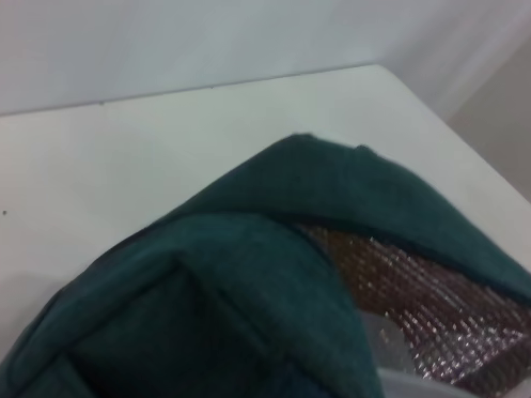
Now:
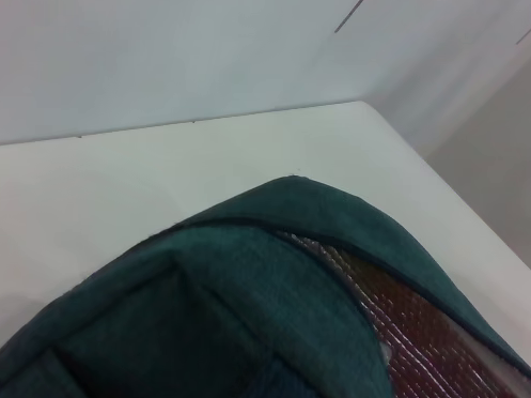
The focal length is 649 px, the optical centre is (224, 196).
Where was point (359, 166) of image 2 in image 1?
[377, 128]
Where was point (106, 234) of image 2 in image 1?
[131, 196]
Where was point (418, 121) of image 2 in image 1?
[435, 85]
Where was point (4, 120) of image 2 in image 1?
[28, 87]
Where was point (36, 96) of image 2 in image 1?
[58, 63]
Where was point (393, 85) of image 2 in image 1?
[409, 47]
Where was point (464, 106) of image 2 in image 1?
[481, 69]
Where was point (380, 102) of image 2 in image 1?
[396, 65]
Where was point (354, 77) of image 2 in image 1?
[369, 39]
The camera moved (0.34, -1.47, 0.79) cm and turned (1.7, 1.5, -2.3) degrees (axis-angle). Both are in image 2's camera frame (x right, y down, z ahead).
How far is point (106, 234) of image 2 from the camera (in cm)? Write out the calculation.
In image 1: (131, 196)
Lens distortion: small
Corrected for the turn = (131, 196) rotated by (-1.7, -1.5, 2.3) degrees = (113, 211)
Parallax in y = 211 − 234 = -23 px
Pixels from centre = 211 − 196 = 15 px
Depth = (focal length × move down − pixels from centre × move ahead) / parallax = (649 × (-1.47) − 15 × 0.79) / (-23) = (-954.03 − 11.85) / (-23) = -965.88 / (-23) = 42.0 cm
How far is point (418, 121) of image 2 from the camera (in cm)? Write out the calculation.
In image 1: (435, 85)
Lens distortion: small
Corrected for the turn = (435, 85) rotated by (-1.7, -1.5, 2.3) degrees = (419, 114)
Parallax in y = 114 − 121 = -7 px, too small to triangulate
Estimated depth ≈ 121.3 cm
